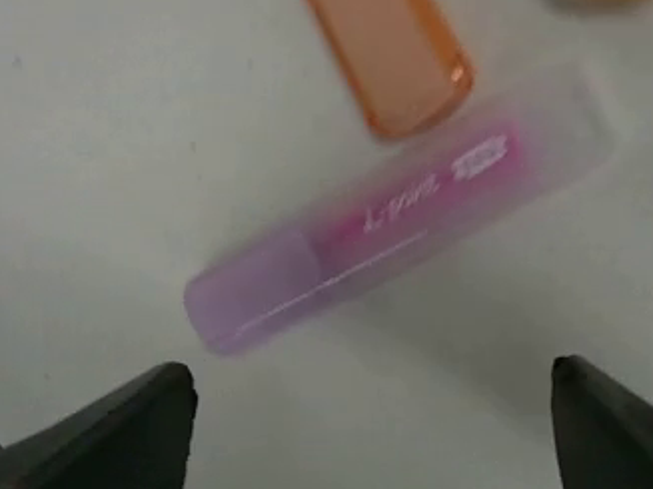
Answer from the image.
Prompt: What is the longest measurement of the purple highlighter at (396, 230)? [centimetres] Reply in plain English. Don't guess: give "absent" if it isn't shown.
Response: 11.6 cm end to end.

